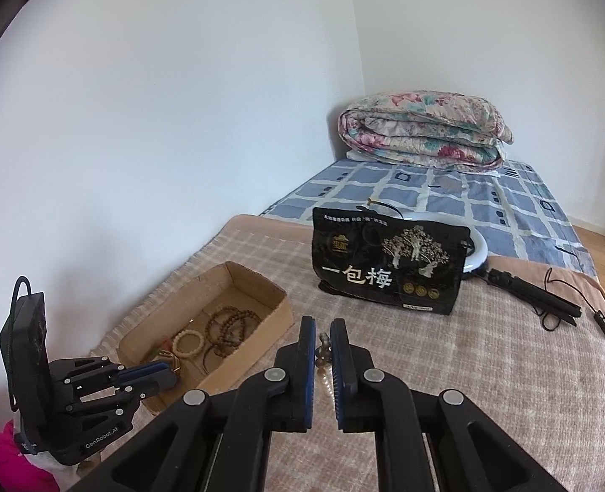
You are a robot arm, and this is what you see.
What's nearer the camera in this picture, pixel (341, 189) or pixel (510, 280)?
Pixel (510, 280) is closest.
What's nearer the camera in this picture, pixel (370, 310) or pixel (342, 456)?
Pixel (342, 456) is closest.
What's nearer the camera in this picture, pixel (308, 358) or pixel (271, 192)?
Pixel (308, 358) is closest.
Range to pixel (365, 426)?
Looks like 2.4 inches.
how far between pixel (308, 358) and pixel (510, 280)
Roughly 17.9 inches in a straight line.
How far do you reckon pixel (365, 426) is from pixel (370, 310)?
About 13.8 inches.
